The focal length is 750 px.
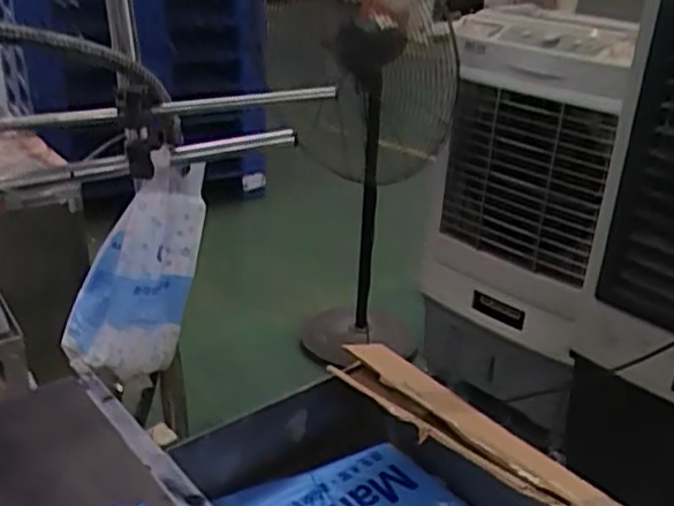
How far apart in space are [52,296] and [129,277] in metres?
0.900

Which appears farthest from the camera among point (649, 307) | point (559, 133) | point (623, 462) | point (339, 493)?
point (559, 133)

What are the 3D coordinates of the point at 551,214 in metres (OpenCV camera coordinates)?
(0.591, -0.105, 2.099)

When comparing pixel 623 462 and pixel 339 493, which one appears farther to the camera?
pixel 623 462

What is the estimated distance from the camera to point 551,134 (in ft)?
6.894

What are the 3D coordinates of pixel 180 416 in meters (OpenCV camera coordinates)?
(-0.258, 0.269, 1.229)

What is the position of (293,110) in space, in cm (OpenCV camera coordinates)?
(-6.0, -19.7, 104.0)

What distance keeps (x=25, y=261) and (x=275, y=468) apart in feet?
3.302

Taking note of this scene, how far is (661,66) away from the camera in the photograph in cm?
191.9

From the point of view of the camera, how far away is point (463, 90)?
93.68 inches

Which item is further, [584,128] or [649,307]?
[584,128]

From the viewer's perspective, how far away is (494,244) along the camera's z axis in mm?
2137

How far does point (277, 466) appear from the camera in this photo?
3.386 feet

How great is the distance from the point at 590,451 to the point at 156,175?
4.692 ft

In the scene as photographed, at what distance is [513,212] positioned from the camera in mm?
2158

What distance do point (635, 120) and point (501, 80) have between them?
0.378 metres

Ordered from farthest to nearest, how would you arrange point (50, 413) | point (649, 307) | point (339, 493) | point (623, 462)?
point (623, 462) > point (649, 307) > point (339, 493) > point (50, 413)

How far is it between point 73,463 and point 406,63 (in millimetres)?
1759

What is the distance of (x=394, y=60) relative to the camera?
240.8cm

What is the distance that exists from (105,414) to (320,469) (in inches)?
11.69

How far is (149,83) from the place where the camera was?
2.859ft

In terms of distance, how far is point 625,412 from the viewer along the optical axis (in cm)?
177.8

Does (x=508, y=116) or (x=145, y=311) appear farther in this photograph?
(x=508, y=116)
